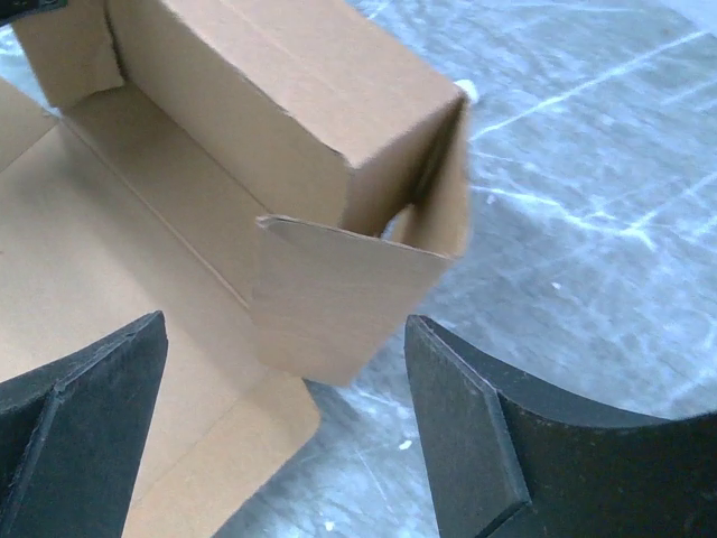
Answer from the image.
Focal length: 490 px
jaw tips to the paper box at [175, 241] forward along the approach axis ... 15.3 cm
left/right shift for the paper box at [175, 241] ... 8.6 cm to the left
